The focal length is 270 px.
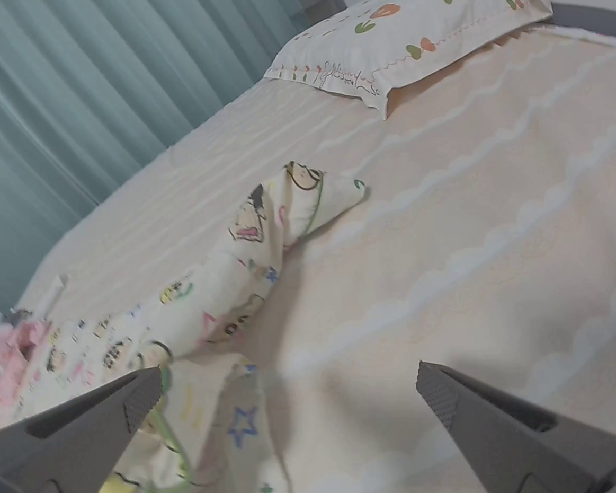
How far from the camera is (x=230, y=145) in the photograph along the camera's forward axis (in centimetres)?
54.6

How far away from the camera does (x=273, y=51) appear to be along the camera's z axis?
1247 mm

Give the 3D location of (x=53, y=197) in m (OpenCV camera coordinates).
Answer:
(-1.502, -0.279, 1.207)

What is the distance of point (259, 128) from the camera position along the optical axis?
1.699 feet

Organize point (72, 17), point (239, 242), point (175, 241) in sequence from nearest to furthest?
point (239, 242) → point (175, 241) → point (72, 17)

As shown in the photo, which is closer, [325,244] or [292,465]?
[292,465]

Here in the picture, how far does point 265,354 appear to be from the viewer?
17.6cm

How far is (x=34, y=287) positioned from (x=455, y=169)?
1368 millimetres

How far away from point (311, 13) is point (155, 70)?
798 mm

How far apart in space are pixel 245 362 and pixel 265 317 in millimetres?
47

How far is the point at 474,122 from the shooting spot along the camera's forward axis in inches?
9.03

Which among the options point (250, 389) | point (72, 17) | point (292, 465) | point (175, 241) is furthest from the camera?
point (72, 17)

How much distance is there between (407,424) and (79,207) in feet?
6.131

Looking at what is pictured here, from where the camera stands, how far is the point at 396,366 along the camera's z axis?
134 millimetres

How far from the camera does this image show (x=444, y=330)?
0.134 m

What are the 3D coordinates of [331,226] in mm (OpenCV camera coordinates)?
(19, -16, 227)

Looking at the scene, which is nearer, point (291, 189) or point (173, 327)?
point (173, 327)

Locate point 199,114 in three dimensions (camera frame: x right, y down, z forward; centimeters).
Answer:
(-55.6, -68.6, 126.1)

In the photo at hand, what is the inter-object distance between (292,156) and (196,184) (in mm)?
228

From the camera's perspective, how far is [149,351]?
0.379ft

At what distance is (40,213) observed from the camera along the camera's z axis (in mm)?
1222

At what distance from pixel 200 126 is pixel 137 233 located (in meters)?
0.648

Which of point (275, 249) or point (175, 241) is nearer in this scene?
point (275, 249)
